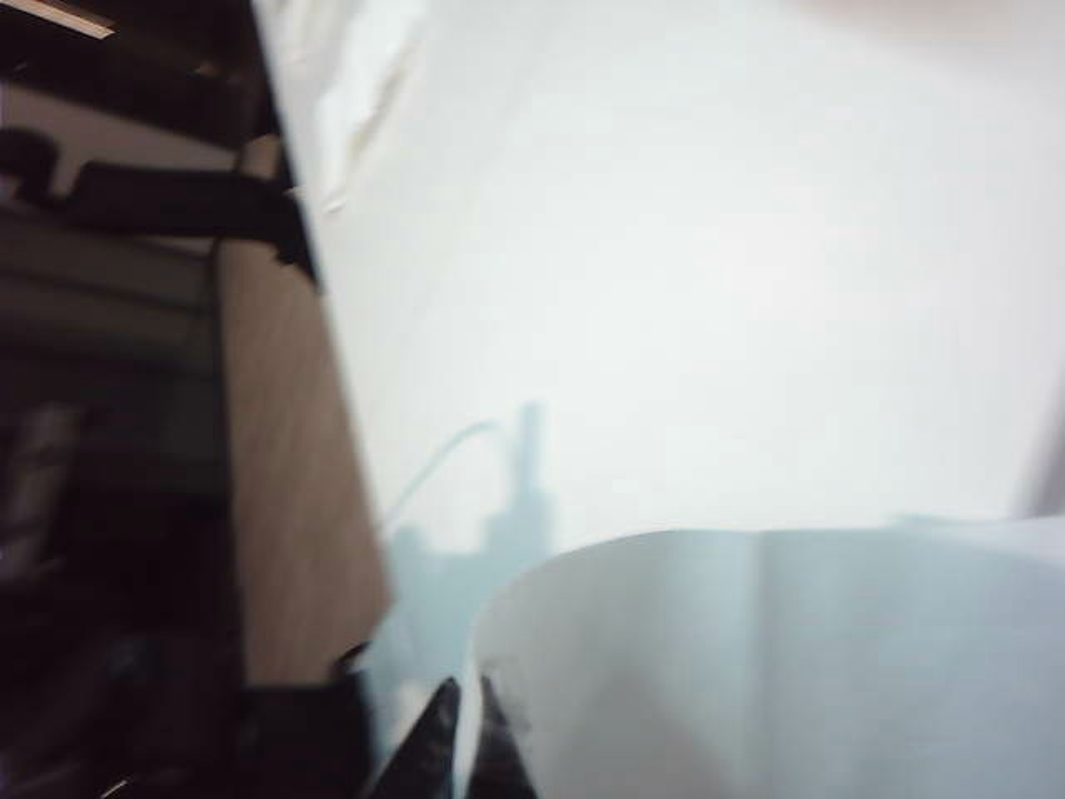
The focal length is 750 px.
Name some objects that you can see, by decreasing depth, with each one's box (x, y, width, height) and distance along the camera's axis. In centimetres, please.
- black office chair: [0, 128, 316, 155]; 157.9 cm
- white tissue paper: [315, 0, 111, 211]; 57.3 cm

